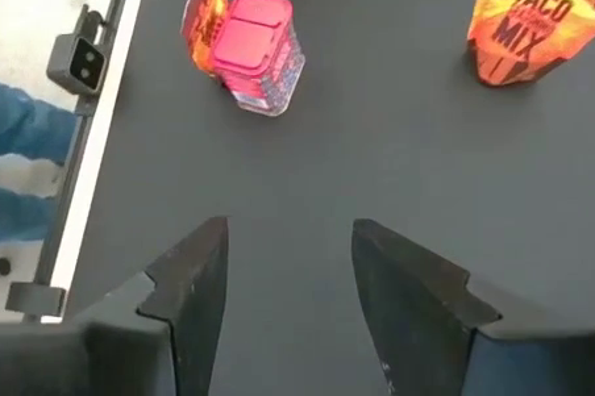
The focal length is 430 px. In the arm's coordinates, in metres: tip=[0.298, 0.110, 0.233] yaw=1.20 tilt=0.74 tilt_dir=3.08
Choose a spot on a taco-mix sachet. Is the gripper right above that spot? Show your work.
Taco-mix sachet: at (548, 1)
Where the gripper would land: (352, 283)
Error right in the image ≈ 0.142 m
Error up in the image ≈ 0.168 m
Image right, in the arm's axes = (cos(yaw), sin(yaw)) = (cos(1.20), sin(1.20)) = (0.362, 0.932)
Image up, in the arm's axes = (-sin(yaw), cos(yaw)) = (-0.932, 0.362)
Move = error right × image right + error up × image up = 0.142 × (0.362, 0.932) + 0.168 × (-0.932, 0.362) = (-0.105, 0.193) m
Target = tip + move = (0.298, 0.110) + (-0.105, 0.193) = (0.193, 0.303) m
Distance to move = √((-0.105)² + 0.193²) = 0.220 m
Lined up (within 0.02 m)? 0.220 ≥ 0.02, so no
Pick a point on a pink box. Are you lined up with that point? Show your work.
Pink box: at (254, 44)
Where the gripper would land: (352, 283)
Error right in the image ≈ -0.052 m
Error up in the image ≈ 0.164 m
Image right, in the arm's axes = (cos(yaw), sin(yaw)) = (cos(1.20), sin(1.20)) = (0.362, 0.932)
Image up, in the arm's axes = (-sin(yaw), cos(yaw)) = (-0.932, 0.362)
Move = error right × image right + error up × image up = -0.052 × (0.362, 0.932) + 0.164 × (-0.932, 0.362) = (-0.172, 0.011) m
Target = tip + move = (0.298, 0.110) + (-0.172, 0.011) = (0.126, 0.121) m
Distance to move = √((-0.172)² + 0.011²) = 0.172 m
Lined up (within 0.02 m)? 0.172 ≥ 0.02, so no
